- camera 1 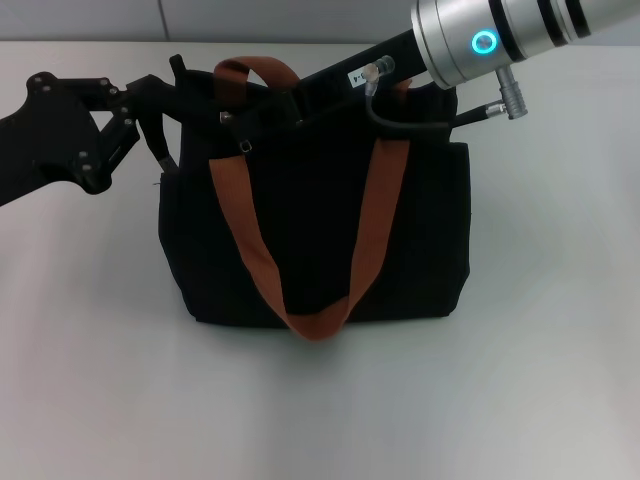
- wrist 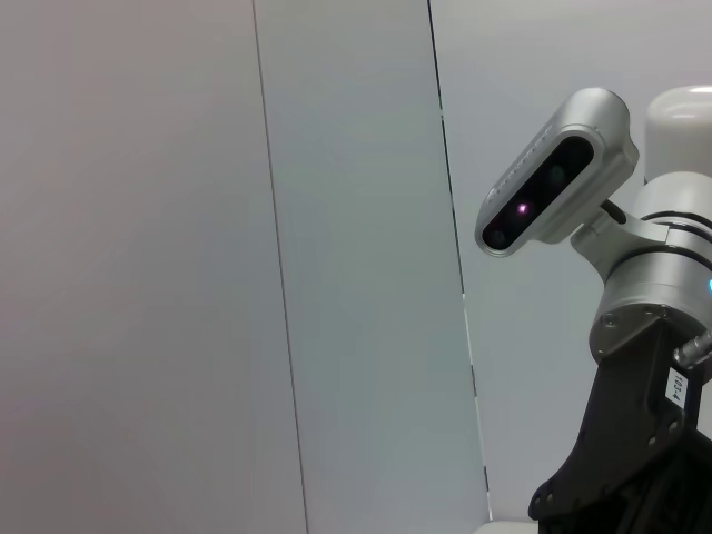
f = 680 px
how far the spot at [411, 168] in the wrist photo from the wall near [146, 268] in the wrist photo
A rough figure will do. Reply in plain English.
roughly 458 millimeters
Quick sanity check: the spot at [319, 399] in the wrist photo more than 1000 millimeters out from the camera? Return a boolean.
false
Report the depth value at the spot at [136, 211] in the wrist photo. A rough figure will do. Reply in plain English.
553 millimeters.
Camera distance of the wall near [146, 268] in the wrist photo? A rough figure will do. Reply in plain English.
Around 555 millimeters.
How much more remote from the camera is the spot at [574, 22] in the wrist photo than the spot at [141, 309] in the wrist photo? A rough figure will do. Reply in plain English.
Around 330 millimeters, I think.
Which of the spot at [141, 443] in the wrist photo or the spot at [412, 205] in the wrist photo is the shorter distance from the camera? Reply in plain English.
the spot at [141, 443] in the wrist photo
